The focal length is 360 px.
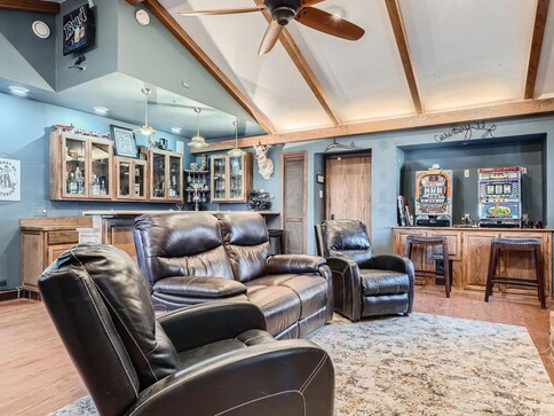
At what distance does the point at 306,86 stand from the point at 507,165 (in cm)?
319

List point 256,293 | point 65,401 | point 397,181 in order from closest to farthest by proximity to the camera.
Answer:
point 65,401, point 256,293, point 397,181

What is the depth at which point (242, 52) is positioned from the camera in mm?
5105

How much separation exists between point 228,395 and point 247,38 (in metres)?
4.76

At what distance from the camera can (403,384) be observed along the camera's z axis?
2172mm

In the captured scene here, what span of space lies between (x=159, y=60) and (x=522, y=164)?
17.2 ft

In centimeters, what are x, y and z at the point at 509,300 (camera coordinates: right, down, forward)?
(287, 115, 442)

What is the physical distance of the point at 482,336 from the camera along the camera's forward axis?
10.1 ft

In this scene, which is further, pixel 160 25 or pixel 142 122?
pixel 142 122

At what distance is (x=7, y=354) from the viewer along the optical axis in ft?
8.68

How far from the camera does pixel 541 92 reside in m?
4.64

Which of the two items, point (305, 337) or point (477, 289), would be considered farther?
point (477, 289)

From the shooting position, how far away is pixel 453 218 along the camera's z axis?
5.65 metres

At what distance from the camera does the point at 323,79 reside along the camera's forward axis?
5.34m

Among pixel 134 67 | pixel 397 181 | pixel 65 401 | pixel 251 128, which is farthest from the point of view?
pixel 251 128

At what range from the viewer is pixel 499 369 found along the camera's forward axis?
2402 mm

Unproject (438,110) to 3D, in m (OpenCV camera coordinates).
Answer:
(2.37, -1.42, 5.34)

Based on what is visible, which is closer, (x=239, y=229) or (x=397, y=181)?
(x=239, y=229)

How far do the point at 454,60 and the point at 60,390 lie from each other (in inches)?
204

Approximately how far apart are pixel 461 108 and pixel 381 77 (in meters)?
1.24

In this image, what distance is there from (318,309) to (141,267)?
1493 mm

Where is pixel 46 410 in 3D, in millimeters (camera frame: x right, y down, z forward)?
(-1259, 1106, 1888)

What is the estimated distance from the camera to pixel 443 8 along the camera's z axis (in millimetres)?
3989
